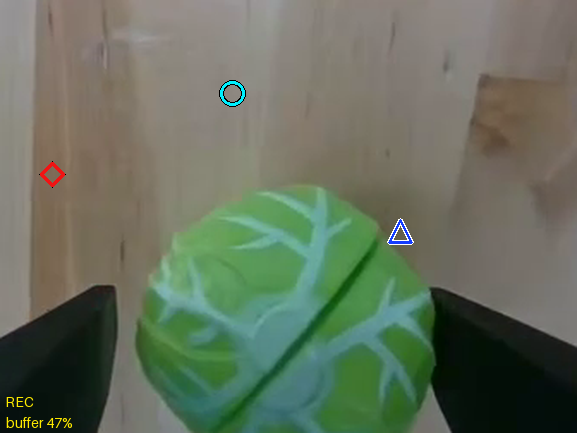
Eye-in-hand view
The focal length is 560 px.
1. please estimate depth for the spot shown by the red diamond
Its depth is about 112mm.
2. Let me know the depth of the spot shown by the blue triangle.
The depth is 136mm.
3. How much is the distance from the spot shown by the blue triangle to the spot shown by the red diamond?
That's roughly 81mm.
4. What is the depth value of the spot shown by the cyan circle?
Roughly 118mm.
